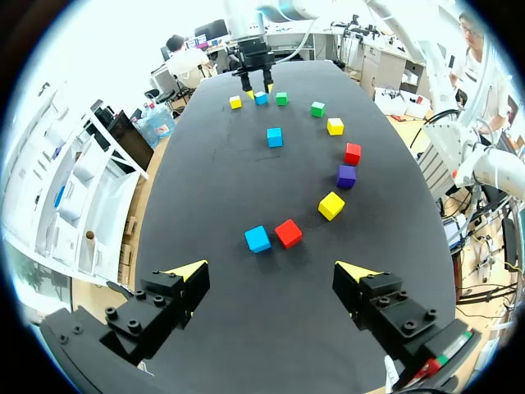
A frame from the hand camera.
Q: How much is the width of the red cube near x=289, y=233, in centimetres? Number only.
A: 3.3
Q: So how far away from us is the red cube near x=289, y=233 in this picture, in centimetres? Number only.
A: 25.1
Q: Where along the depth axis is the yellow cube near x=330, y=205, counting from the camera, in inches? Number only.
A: 10.3
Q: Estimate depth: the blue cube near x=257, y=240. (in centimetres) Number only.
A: 25.3
